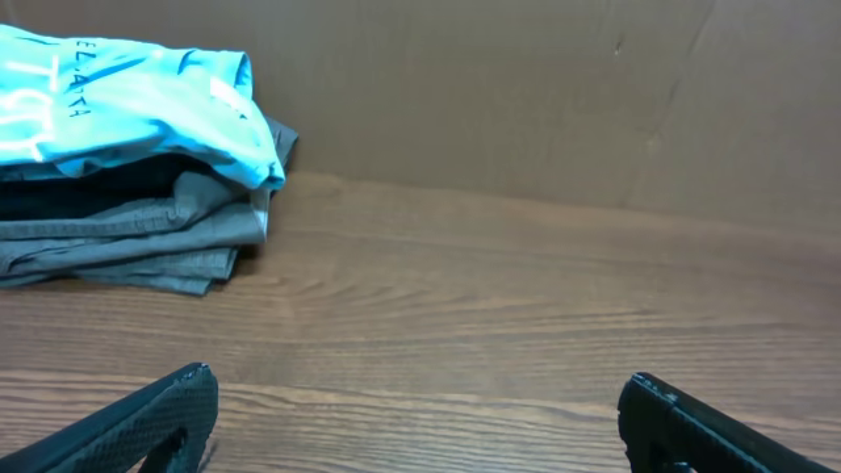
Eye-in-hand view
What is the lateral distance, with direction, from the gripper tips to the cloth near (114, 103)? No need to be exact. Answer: Left: 24 cm
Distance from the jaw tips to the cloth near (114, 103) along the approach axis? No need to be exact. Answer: 27 cm
